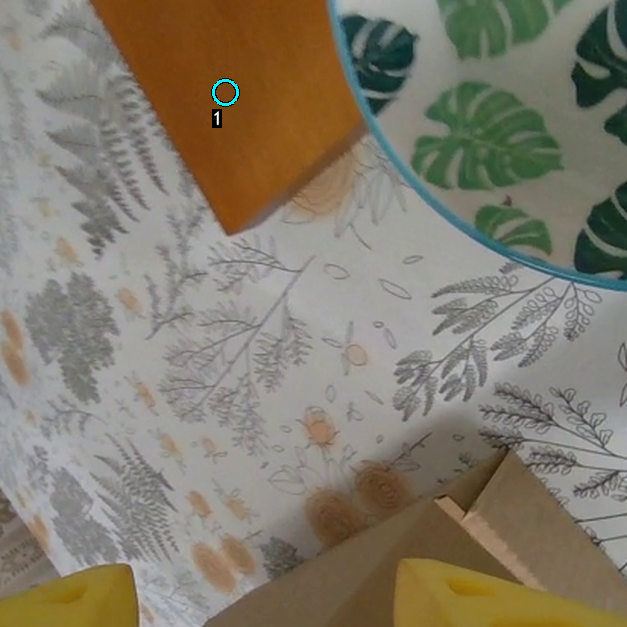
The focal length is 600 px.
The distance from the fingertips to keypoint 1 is 0.165 m.
